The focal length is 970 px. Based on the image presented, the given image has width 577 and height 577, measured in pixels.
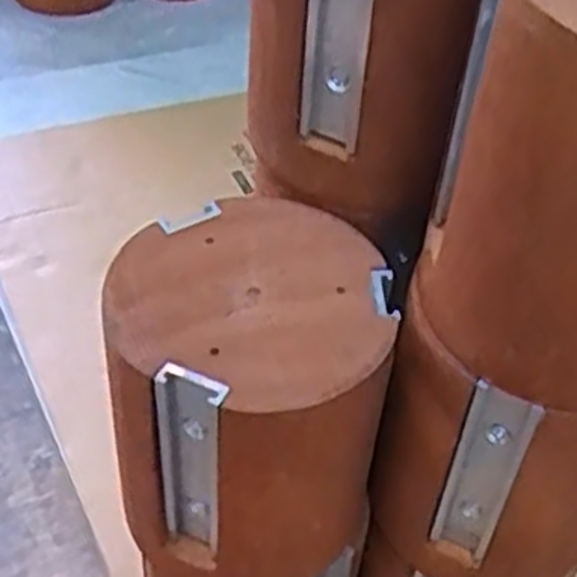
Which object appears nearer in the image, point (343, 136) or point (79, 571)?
point (343, 136)

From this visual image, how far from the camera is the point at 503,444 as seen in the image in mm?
264

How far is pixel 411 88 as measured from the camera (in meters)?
0.262

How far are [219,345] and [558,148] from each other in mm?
99

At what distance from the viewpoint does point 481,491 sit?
0.932 feet

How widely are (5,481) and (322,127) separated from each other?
26.8 cm

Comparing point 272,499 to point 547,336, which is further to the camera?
point 272,499

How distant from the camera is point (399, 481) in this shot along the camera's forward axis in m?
0.297

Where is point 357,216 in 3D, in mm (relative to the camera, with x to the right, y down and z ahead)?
(20, -21, 285)

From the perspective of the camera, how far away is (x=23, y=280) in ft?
1.761

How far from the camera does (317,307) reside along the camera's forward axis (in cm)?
26.1

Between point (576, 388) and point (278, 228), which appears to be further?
point (278, 228)

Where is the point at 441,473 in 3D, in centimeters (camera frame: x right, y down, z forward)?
(4.5, 5.4, 28.1)

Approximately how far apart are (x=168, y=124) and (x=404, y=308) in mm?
408

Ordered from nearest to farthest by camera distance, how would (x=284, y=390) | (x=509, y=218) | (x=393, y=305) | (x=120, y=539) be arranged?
(x=509, y=218) → (x=284, y=390) → (x=393, y=305) → (x=120, y=539)

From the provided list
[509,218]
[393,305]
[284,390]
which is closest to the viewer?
[509,218]

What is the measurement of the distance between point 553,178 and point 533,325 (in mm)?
41

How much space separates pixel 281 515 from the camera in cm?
26.8

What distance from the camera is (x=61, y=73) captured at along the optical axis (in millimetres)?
699

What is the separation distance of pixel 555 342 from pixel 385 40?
0.295 feet

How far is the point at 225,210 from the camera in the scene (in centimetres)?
28.5

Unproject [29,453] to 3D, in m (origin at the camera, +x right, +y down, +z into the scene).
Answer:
(-0.124, 0.080, 0.474)

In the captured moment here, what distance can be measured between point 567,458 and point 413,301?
0.059 m
